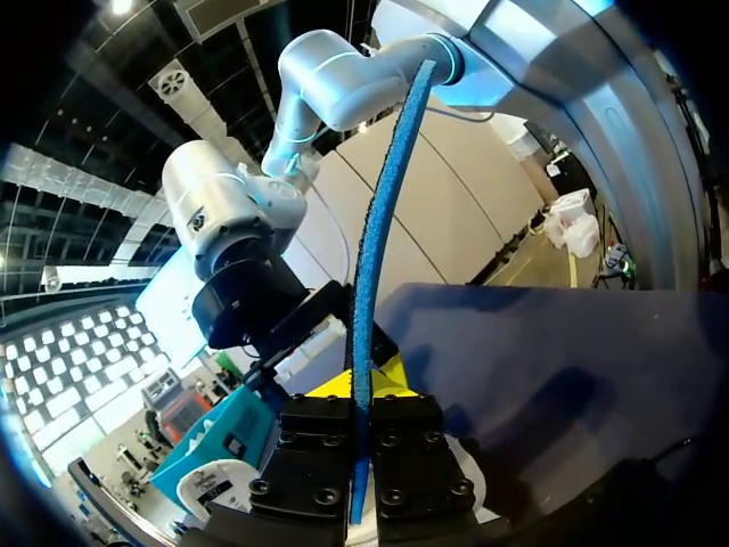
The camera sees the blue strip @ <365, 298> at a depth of 8 cm.
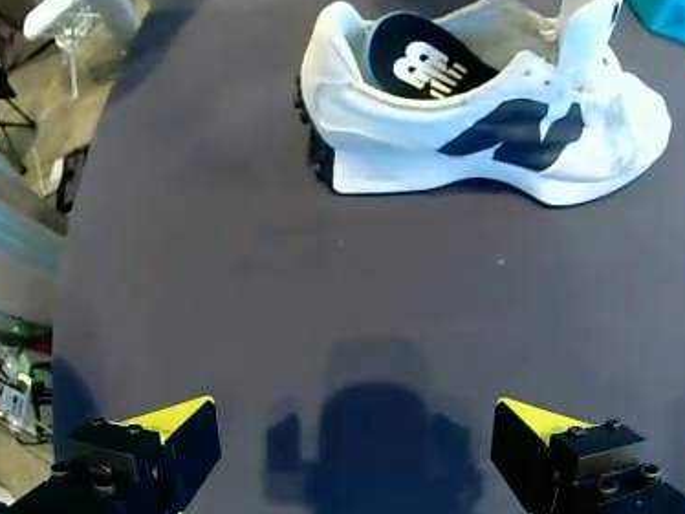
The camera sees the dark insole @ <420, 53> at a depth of 20 cm.
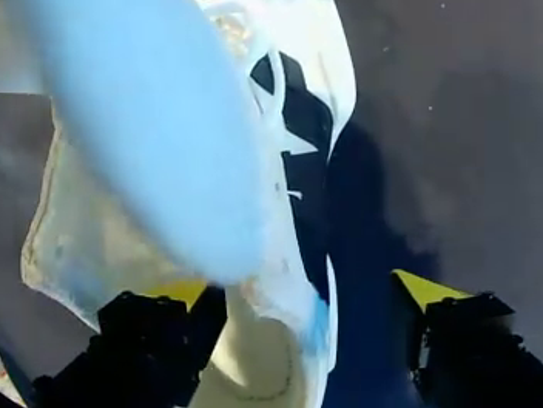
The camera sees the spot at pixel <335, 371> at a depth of 19 cm.
